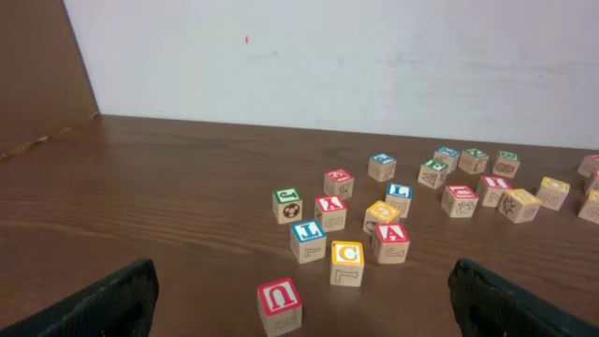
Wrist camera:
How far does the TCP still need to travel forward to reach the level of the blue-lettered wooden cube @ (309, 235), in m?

0.178 m ahead.

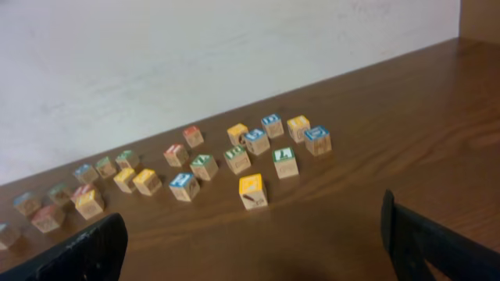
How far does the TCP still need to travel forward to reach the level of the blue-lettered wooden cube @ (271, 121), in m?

0.361 m ahead.

